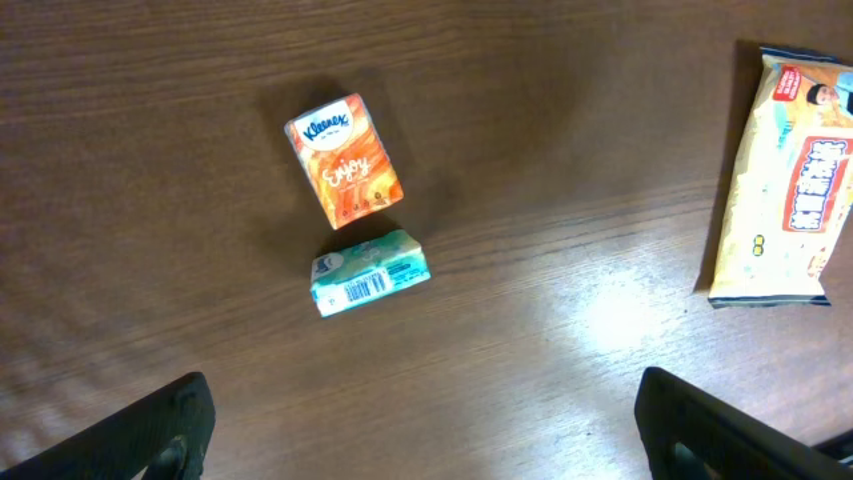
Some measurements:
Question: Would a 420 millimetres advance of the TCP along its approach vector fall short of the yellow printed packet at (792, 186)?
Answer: no

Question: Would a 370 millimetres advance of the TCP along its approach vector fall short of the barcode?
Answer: no

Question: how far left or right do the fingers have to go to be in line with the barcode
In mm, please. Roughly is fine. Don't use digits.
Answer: thirty-eight millimetres to the left

